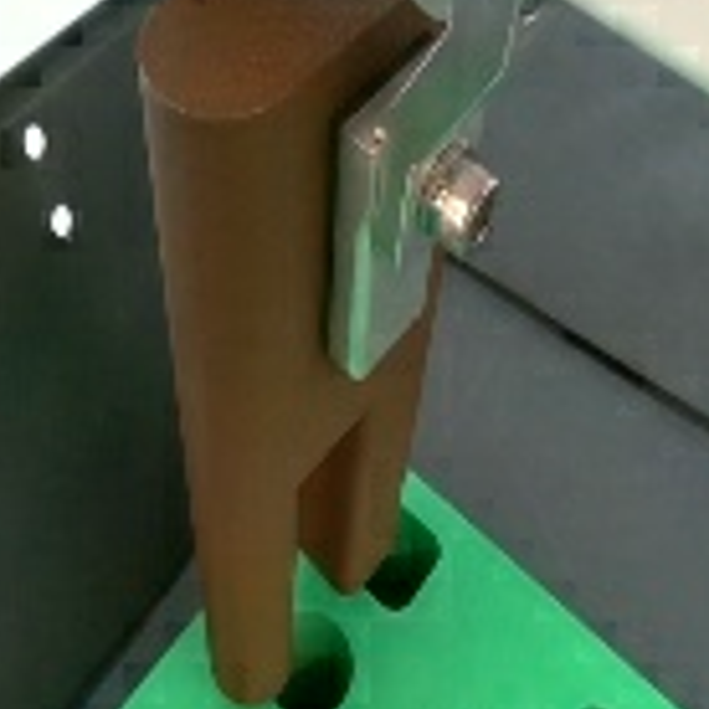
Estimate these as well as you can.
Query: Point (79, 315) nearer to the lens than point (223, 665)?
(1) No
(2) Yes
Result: 1
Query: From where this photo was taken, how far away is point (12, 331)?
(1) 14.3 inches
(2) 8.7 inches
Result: 2
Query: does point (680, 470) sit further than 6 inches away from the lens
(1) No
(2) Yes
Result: 2
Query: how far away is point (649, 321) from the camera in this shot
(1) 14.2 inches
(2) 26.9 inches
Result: 1
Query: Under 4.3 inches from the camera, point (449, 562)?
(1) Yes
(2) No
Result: 2
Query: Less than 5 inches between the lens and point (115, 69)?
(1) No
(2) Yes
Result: 1
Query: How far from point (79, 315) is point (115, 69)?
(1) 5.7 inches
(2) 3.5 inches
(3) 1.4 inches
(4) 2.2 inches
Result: 4
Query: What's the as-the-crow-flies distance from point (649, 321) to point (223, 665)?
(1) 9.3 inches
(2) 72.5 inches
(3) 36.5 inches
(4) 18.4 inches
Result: 1
